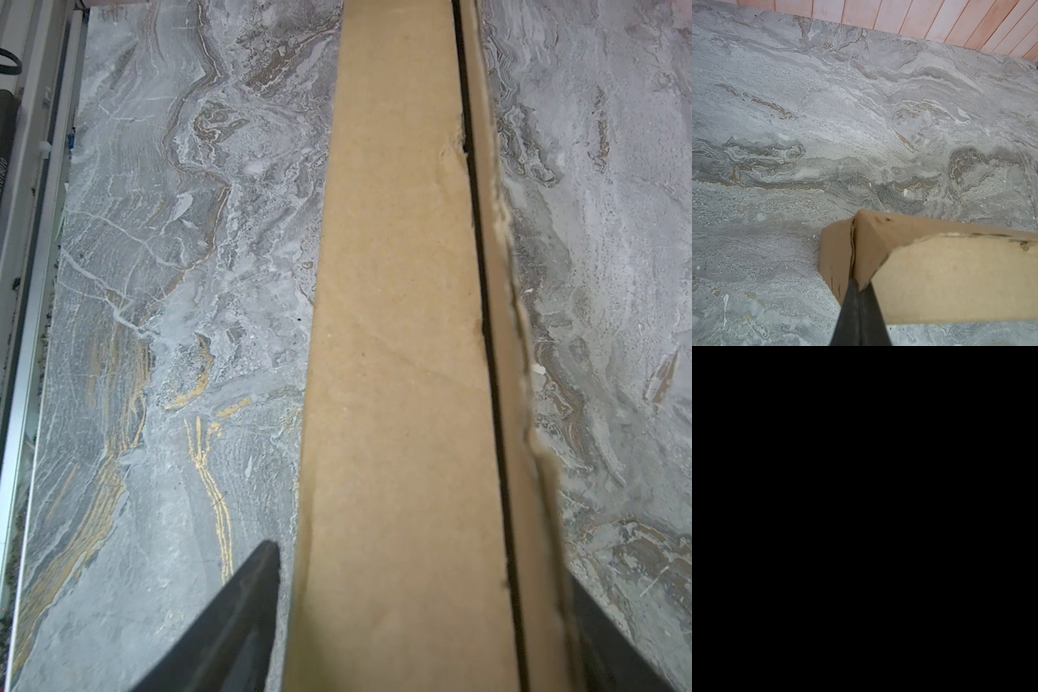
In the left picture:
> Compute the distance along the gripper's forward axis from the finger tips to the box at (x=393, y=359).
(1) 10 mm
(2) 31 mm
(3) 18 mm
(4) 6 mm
2
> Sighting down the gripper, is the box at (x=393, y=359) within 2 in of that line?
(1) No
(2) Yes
2
